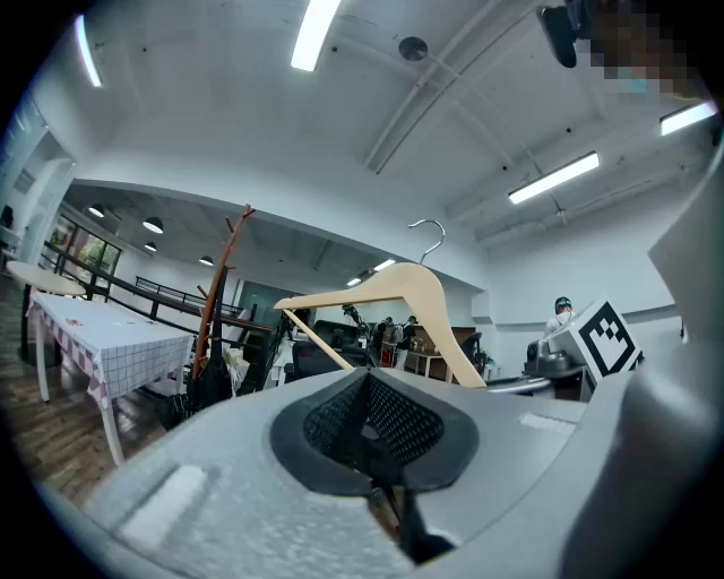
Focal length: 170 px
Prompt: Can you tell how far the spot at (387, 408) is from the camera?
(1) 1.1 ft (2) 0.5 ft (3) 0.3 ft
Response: (3)

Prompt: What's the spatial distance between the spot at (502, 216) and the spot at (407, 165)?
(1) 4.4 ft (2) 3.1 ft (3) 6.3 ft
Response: (3)

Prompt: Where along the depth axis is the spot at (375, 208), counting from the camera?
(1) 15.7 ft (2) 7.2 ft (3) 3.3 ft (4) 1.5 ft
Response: (2)

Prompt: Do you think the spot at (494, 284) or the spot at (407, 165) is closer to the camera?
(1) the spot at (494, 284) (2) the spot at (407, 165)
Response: (2)

